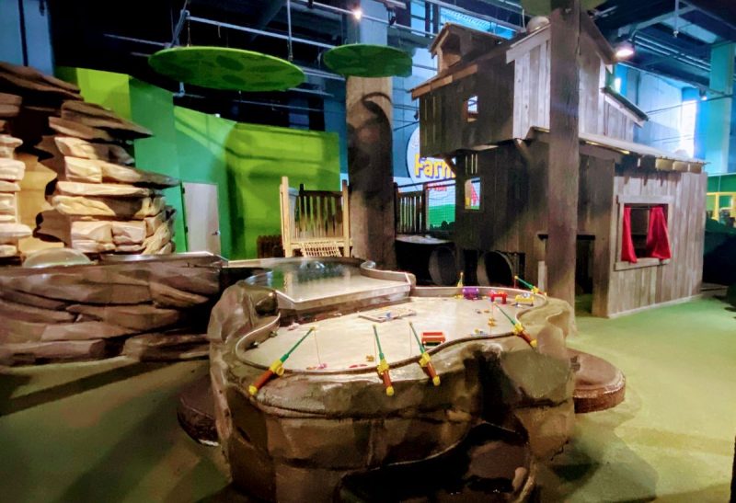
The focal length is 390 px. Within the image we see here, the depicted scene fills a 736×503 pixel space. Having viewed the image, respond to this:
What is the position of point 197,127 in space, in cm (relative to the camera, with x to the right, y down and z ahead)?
(-422, -307, 970)

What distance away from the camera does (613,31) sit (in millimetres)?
11133

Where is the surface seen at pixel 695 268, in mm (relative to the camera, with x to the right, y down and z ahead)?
(7332, 370, 8766)

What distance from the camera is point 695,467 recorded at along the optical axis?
118 inches

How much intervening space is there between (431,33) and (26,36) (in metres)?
9.14

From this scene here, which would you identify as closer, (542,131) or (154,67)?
(154,67)

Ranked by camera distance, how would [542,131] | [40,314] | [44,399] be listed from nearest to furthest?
[44,399] → [40,314] → [542,131]

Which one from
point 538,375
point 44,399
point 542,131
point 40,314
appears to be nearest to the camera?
point 538,375

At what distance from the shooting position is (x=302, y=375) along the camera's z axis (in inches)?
90.0

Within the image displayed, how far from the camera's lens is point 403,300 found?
14.4 ft

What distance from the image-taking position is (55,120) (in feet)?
19.5

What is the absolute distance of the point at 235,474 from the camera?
277 cm

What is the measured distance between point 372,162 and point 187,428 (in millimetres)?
4875

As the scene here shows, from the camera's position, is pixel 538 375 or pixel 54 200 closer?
pixel 538 375

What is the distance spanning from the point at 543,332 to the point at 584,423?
4.28ft

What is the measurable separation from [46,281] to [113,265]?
30.9 inches

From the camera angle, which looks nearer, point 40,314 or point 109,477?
point 109,477

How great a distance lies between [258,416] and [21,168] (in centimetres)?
567

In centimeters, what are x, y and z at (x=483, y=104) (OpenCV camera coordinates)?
(225, -287, 766)

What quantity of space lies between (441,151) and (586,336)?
4.82 metres

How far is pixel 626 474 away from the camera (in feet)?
9.68

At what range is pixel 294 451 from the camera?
2293mm

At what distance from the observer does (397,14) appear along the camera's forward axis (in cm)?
1156
